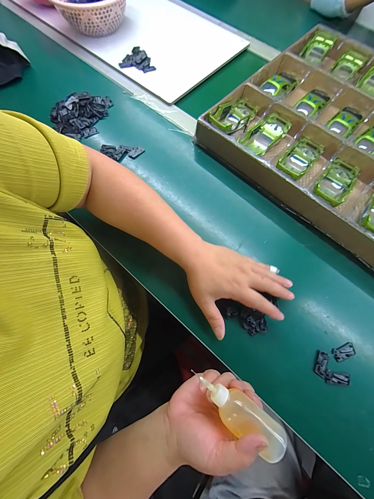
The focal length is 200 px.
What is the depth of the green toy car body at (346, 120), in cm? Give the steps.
Edges: (354, 110), (335, 133)
Physical size ≈ 6.3 cm
Size in pixels = √((354 − 335)² + (133 − 110)²) = 30 px
Distance from the camera = focal length × physical size / size in pixels = 200 × 6.3 / 30 = 42.0 cm
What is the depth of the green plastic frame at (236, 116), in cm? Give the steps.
Edges: (217, 105), (247, 126)
Physical size ≈ 7.7 cm
Size in pixels = √((247 − 217)² + (126 − 105)²) = 37 px
Distance from the camera = focal length × physical size / size in pixels = 200 × 7.7 / 37 = 41.6 cm
